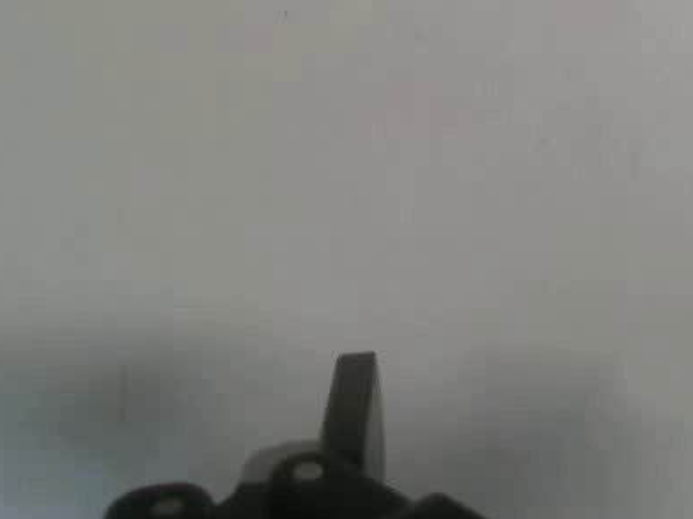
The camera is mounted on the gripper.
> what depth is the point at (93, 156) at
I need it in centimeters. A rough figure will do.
I'd estimate 31 cm.
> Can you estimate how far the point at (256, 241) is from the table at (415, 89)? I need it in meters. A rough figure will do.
Close to 0.06 m.
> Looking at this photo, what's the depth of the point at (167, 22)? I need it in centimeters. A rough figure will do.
I'd estimate 30 cm.
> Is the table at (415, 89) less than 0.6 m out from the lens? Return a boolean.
true
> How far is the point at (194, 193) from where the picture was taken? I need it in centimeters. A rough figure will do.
It's 31 cm away.
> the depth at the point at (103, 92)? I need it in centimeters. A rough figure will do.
Somewhere near 30 cm.
